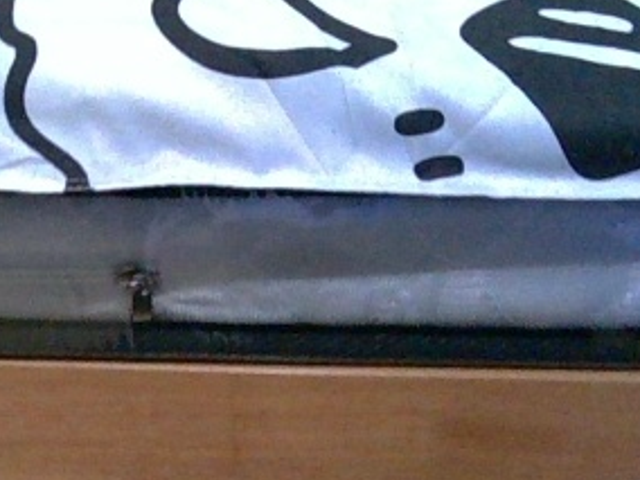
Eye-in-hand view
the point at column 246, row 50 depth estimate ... 26.9 cm
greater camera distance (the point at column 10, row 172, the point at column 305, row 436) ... The point at column 305, row 436
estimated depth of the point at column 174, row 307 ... 28.8 cm
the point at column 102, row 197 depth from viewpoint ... 26.6 cm
